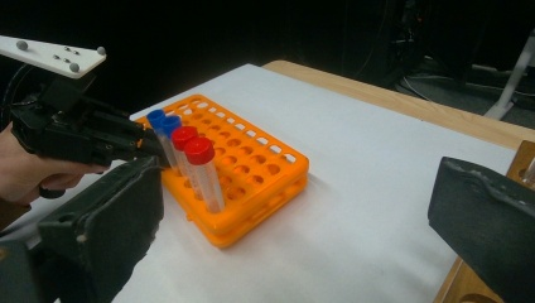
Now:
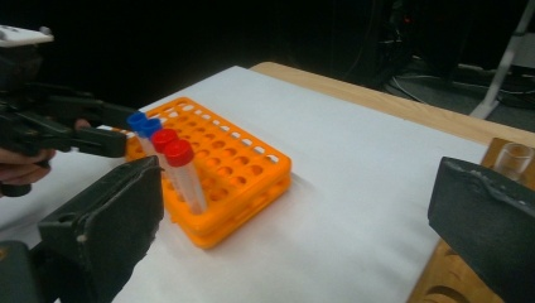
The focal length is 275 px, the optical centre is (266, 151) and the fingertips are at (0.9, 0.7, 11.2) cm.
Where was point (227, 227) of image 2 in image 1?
[244, 227]
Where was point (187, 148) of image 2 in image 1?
[208, 145]
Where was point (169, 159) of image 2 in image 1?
[189, 157]
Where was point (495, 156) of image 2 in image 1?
[527, 160]
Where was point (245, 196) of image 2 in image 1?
[262, 195]
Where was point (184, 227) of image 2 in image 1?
[201, 226]
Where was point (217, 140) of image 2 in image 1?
[233, 139]
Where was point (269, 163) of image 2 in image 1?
[286, 162]
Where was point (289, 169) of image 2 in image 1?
[306, 169]
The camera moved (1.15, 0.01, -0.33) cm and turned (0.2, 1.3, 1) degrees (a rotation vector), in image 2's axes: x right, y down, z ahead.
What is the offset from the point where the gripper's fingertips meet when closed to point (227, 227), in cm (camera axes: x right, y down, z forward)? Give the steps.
In image 1: (244, 227)
Lens distortion: small
With the camera's turn undone = (244, 227) rotated by (-0.2, -1.3, -1) degrees = (239, 229)
Parallax in x = 239 - 227 = 12 px
Pixels from centre = 239 - 266 = -27 px
Depth = (focal length * move right - pixels from centre * move ahead) / parallax = (275 * 1.15 - (-27) * (-0.33)) / 12 = (316.25 - 8.91) / 12 = 307.34 / 12 = 25.6 cm
Right of the camera = (x - centre x) * depth / focal length = (227 - 266) * 25.6 / 275 = -3.6 cm
Down from the camera = (y - centre y) * depth / focal length = (227 - 151) * 25.6 / 275 = 7.1 cm
From the fingertips = (right, down, depth) - fingertips = (-3.6, 7.1, 25.6) - (0.9, 0.7, 11.2) = (-4.5, 6.4, 14.4) cm
Would the fingertips close on that exact spot? no
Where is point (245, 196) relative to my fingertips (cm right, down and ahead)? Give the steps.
In image 1: (262, 195)
Lens distortion: small
With the camera's turn undone = (262, 195) rotated by (-0.2, -1.3, -1) degrees = (257, 196)
Parallax in x = 257 - 245 = 12 px
Pixels from centre = 257 - 266 = -9 px
Depth = (focal length * move right - pixels from centre * move ahead) / parallax = (275 * 1.15 - (-9) * (-0.33)) / 12 = (316.25 - 2.97) / 12 = 313.28 / 12 = 26.1 cm
Right of the camera = (x - centre x) * depth / focal length = (245 - 266) * 26.1 / 275 = -2.0 cm
Down from the camera = (y - centre y) * depth / focal length = (196 - 151) * 26.1 / 275 = 4.3 cm
From the fingertips = (right, down, depth) - fingertips = (-2.0, 4.3, 26.1) - (0.9, 0.7, 11.2) = (-2.9, 3.6, 14.9) cm
Would the fingertips close on that exact spot? no
